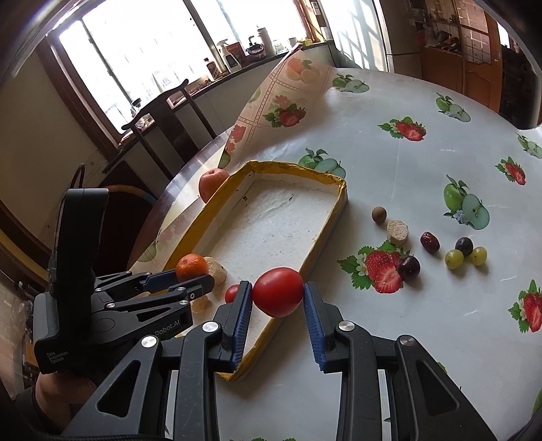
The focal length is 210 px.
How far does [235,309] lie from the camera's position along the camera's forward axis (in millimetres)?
93

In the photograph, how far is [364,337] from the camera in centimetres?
7.0

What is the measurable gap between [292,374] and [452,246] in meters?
0.25

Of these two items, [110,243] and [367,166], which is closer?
[367,166]

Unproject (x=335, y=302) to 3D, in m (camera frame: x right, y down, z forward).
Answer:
(0.069, 0.080, 0.227)

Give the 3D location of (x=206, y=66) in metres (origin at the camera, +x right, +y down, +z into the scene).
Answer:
(-0.430, -1.022, 0.923)

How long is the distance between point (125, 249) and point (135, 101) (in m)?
0.99

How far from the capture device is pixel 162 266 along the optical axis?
336mm

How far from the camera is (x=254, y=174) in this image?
1.234 ft

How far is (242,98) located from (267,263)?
128.1 centimetres

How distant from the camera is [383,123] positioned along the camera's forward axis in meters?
0.32

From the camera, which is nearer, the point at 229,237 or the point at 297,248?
the point at 297,248

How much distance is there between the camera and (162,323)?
4.21 inches

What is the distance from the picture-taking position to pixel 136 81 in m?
0.81

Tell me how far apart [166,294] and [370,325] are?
0.20 metres

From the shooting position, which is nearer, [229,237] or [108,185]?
[229,237]

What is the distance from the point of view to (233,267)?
300mm

